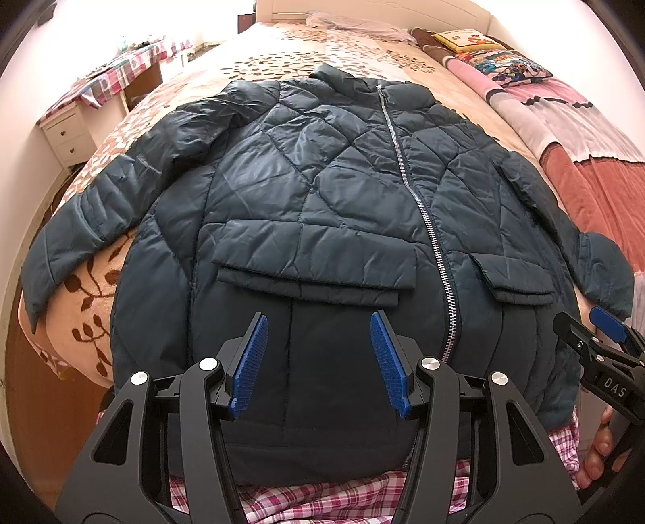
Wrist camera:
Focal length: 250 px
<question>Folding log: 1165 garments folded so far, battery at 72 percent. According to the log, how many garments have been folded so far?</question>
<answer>The log says 1165 garments have been folded so far.</answer>
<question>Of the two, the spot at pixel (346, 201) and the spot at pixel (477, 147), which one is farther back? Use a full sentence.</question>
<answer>Comparing the spot at pixel (477, 147) and the spot at pixel (346, 201), the more distant object is the spot at pixel (477, 147).</answer>
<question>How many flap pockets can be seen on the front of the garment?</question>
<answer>Two flap pockets</answer>
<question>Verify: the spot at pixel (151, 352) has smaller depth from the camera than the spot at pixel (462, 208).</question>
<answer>yes</answer>
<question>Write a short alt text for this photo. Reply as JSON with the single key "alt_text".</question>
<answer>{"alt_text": "A dark quilted jacket spread out on a bed, with black gripper jaws with blue pads in the foreground."}</answer>
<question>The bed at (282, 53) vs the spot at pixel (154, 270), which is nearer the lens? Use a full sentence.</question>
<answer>In this photo, of the bed at (282, 53) and the spot at pixel (154, 270), the one closer to the camera is the spot at pixel (154, 270).</answer>
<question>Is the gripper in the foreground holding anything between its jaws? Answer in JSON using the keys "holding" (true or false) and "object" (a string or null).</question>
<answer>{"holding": false, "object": null}</answer>
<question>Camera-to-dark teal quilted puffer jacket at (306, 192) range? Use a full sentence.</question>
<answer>The distance from the camera to the dark teal quilted puffer jacket at (306, 192) is 8.2 in.</answer>
